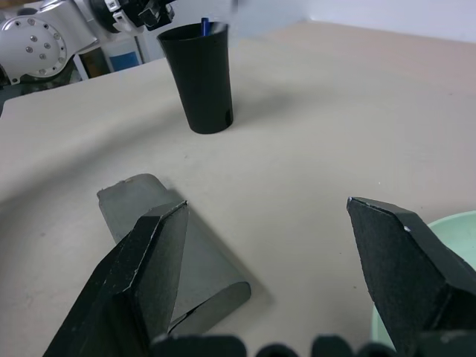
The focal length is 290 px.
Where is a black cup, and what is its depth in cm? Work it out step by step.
Position in the image: (204, 94)
Edges: (191, 24), (198, 132)
Apparent size = sqrt((198 - 191)**2 + (132 - 24)**2) = 108 px
Physical size ~ 12.8 cm
Distance = focal length * physical size / apparent size = 290 * 12.8 / 108 = 34.4 cm
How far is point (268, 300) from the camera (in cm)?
18.3
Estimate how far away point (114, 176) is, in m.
0.32
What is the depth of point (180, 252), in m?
0.10
